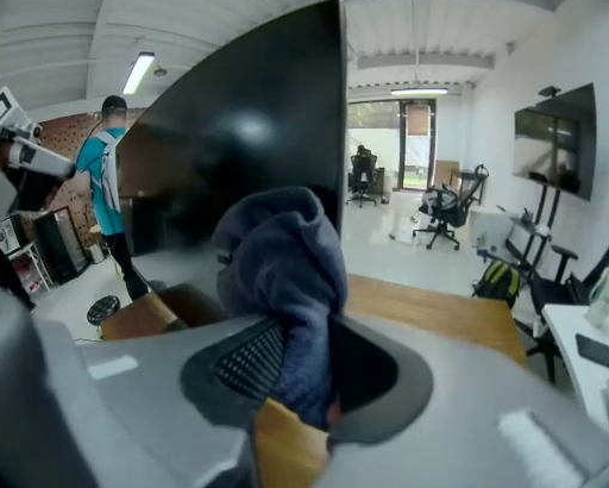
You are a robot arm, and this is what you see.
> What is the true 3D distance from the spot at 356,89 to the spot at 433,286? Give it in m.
4.624 metres
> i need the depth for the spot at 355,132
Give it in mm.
4205 millimetres
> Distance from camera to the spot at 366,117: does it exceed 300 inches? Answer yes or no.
no
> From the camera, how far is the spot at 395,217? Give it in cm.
270.9 centimetres
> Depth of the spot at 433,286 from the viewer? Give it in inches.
52.7 inches
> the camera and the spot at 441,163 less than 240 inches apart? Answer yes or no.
yes
